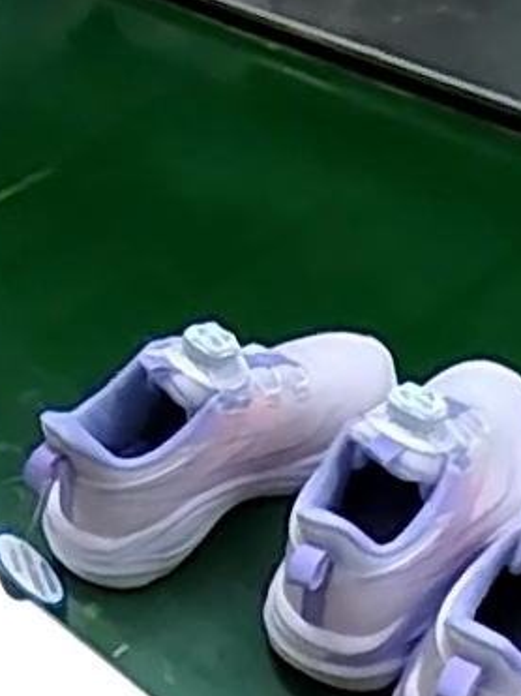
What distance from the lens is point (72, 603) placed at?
602 millimetres

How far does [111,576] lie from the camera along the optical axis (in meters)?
0.59

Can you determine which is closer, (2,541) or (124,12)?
(2,541)

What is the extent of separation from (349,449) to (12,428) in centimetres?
22.9

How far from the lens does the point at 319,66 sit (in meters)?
1.01

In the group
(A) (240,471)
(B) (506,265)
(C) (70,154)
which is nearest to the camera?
(A) (240,471)

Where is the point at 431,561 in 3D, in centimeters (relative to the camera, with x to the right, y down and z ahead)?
(8.1, 10.1, 56.3)

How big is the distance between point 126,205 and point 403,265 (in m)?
0.20

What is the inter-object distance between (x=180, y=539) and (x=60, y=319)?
0.22m

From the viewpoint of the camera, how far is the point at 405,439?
556 millimetres

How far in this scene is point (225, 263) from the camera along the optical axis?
0.82m

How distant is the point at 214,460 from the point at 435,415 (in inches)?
4.49

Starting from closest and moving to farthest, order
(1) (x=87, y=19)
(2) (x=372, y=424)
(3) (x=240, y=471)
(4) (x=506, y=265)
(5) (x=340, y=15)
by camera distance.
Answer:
1. (2) (x=372, y=424)
2. (3) (x=240, y=471)
3. (4) (x=506, y=265)
4. (5) (x=340, y=15)
5. (1) (x=87, y=19)

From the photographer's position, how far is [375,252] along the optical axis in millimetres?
841

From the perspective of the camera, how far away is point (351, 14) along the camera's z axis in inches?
40.62

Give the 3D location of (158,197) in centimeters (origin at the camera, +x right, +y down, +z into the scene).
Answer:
(-7.5, -10.9, 86.4)

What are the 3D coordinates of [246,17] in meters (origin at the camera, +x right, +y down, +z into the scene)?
(-0.013, -0.298, 1.077)

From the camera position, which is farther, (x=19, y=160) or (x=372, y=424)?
(x=19, y=160)

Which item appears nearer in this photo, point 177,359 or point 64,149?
point 177,359

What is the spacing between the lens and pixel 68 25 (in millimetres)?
1143

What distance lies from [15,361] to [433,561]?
0.31 metres

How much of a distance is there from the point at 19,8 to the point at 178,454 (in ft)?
2.31

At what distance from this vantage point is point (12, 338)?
2.465ft
